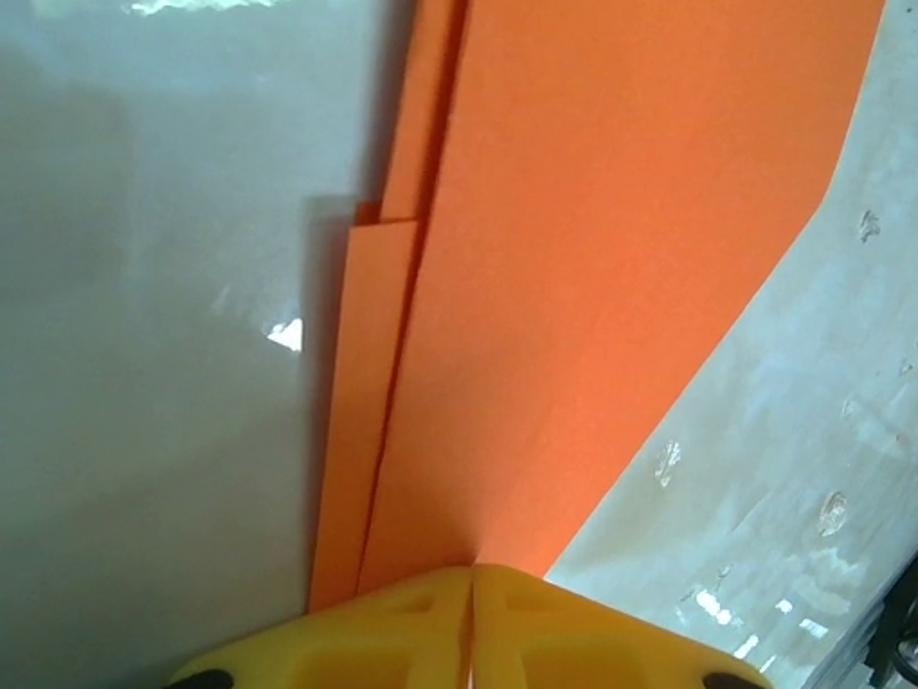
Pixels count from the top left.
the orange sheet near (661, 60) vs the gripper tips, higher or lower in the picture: Higher.
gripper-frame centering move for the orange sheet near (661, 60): Right: 2.2 cm; up: 6.5 cm.
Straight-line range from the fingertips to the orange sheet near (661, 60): 7.1 cm.
